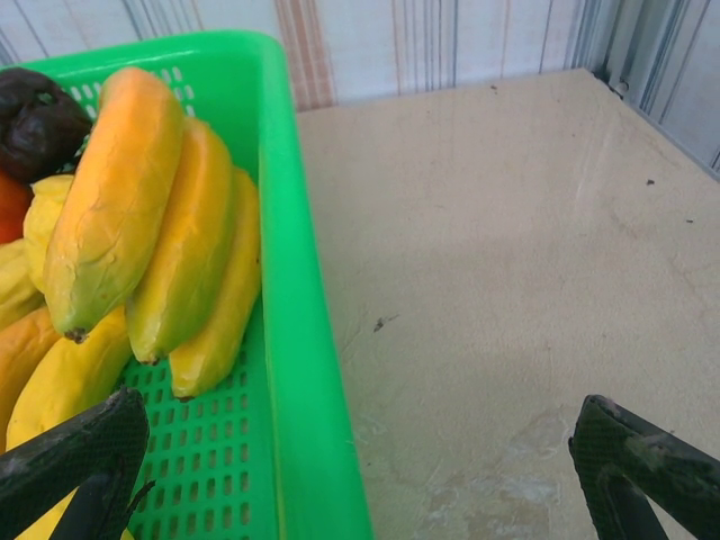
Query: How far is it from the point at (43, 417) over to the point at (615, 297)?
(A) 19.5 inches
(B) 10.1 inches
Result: (B)
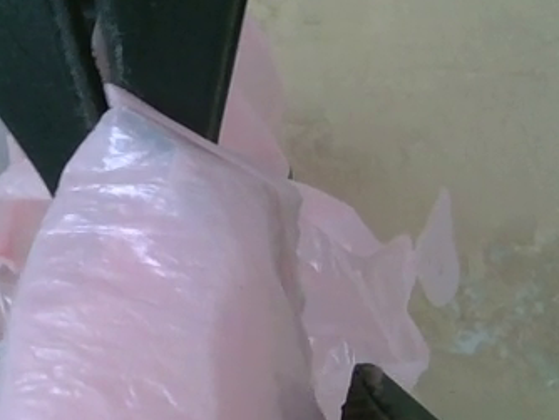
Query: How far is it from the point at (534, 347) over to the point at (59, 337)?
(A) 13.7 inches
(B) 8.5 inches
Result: (A)
